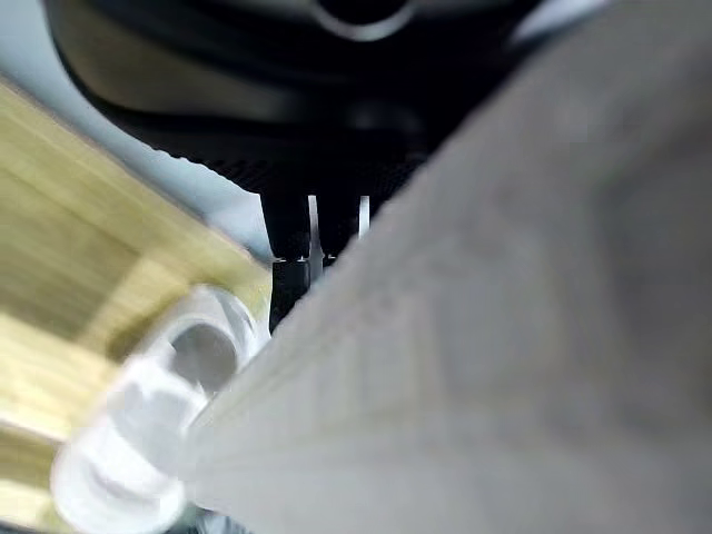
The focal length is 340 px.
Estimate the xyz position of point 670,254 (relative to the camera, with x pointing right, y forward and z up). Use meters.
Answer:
(0.030, 0.034, 0.003)

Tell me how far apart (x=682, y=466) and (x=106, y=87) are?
0.291 ft

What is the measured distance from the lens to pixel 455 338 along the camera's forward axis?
0.156 feet

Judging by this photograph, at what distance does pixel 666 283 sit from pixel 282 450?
7.0cm

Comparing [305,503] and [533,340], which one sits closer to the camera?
[533,340]

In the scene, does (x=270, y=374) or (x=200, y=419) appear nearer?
(x=270, y=374)

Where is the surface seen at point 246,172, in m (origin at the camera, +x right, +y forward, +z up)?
(-0.026, 0.070, 0.022)

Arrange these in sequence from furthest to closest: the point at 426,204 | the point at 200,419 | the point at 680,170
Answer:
the point at 200,419 → the point at 426,204 → the point at 680,170

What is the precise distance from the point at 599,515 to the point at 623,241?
3.1cm

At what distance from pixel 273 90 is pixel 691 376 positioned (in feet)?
0.22

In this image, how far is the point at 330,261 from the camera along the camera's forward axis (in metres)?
0.12

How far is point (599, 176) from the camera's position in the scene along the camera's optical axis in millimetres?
41

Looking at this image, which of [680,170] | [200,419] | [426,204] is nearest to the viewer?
[680,170]

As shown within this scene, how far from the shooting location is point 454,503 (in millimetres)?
44

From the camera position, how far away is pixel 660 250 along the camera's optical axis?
3.5 centimetres

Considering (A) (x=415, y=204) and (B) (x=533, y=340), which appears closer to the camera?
(B) (x=533, y=340)

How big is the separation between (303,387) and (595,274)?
0.05 meters

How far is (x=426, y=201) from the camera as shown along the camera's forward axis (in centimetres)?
6.2

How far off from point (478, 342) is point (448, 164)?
3.2cm

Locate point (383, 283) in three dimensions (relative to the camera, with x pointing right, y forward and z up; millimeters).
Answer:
(2, 61, 0)

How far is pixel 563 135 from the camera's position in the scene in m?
0.05

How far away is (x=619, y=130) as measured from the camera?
0.04 meters

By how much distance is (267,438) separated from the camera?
2.95 inches
